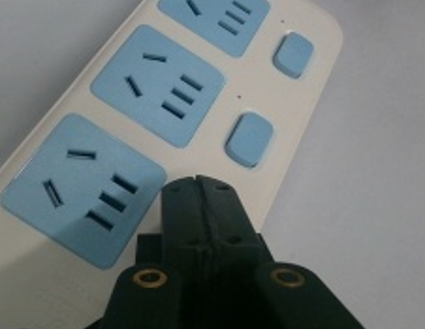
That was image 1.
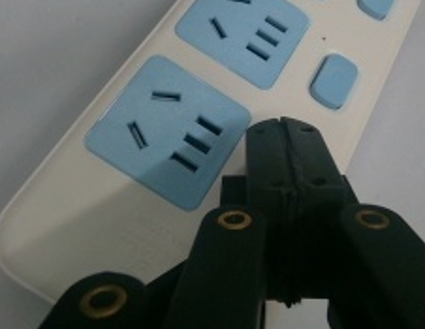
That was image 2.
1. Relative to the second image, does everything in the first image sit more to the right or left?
Left.
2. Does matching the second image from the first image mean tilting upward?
No.
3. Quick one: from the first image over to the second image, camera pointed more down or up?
Down.
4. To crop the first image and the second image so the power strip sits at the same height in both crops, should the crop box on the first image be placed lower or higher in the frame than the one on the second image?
Lower.
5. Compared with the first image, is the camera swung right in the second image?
No.
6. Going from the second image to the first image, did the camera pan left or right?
Right.
